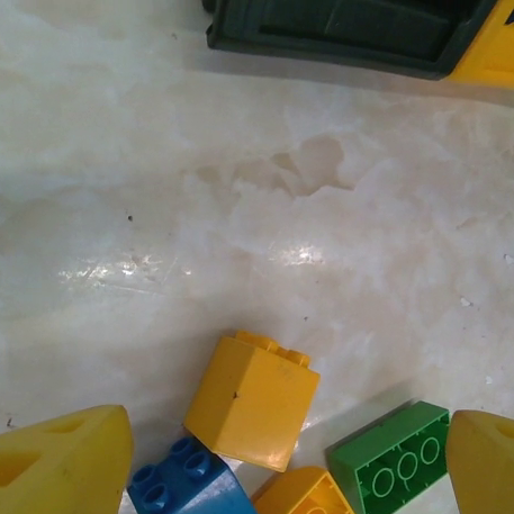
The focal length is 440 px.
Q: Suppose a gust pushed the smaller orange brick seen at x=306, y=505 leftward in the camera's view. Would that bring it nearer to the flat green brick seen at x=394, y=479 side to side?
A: No
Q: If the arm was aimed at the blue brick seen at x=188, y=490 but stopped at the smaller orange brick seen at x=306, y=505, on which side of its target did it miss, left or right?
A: Right
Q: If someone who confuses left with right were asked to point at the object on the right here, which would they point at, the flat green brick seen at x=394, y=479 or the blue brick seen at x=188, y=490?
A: The blue brick
